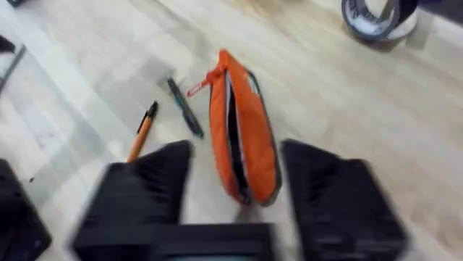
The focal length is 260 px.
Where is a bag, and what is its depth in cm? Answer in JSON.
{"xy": [249, 145], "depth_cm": 33.2}
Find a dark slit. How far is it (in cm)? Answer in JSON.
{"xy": [233, 130], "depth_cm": 32.2}
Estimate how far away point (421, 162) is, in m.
0.36
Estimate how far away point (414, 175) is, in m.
0.35
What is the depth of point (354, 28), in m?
0.43
